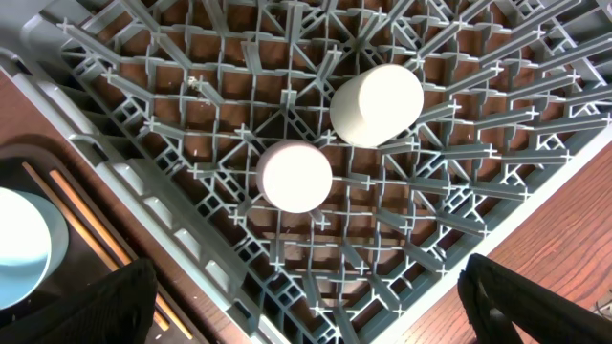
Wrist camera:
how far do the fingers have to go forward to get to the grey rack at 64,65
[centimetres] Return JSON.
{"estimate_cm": 26.5}

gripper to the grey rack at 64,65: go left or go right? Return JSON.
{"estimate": "left"}

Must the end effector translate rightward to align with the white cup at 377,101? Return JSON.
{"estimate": true}

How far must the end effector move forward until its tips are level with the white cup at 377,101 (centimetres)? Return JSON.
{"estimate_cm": 18.7}

